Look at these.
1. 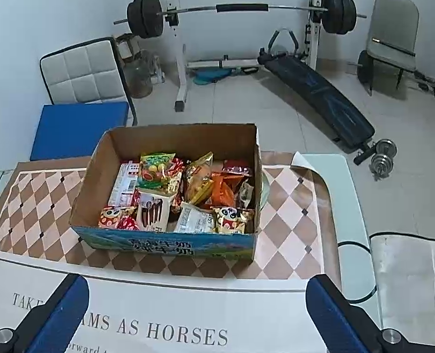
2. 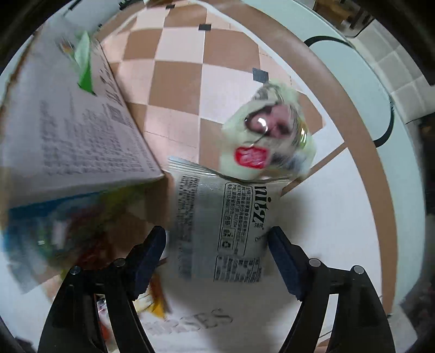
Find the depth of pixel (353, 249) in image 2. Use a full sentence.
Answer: Pixel (353, 249) in image 2 has a depth from the camera of 4.6 inches.
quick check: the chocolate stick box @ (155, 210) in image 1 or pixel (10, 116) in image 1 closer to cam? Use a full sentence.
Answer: In the depth comparison of the chocolate stick box @ (155, 210) in image 1 and pixel (10, 116) in image 1, the closer one is the chocolate stick box @ (155, 210) in image 1.
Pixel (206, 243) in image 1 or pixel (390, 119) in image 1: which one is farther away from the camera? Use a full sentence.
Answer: Of pixel (206, 243) in image 1 and pixel (390, 119) in image 1, the more remote from the camera is pixel (390, 119) in image 1.
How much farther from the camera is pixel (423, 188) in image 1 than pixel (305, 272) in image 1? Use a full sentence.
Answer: With pixel (305, 272) in image 1 set to zero depth, pixel (423, 188) in image 1 sits at 36.6 inches.
